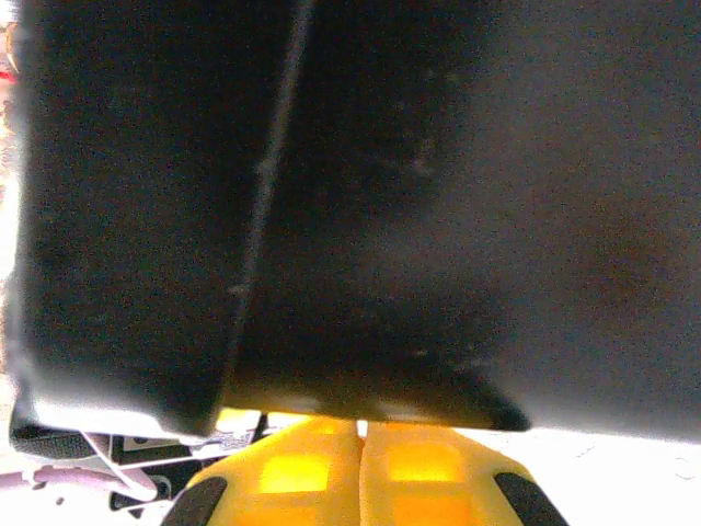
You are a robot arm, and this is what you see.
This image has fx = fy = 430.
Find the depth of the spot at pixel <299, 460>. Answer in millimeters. 72 millimeters.
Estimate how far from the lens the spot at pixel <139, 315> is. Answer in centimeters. 5.5 centimeters.
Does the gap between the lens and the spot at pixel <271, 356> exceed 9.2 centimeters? No.
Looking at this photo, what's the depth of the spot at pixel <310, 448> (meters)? 0.072 meters.
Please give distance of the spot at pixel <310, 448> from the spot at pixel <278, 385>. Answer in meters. 0.017 meters.
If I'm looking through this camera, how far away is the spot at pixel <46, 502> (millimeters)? 265 millimeters.
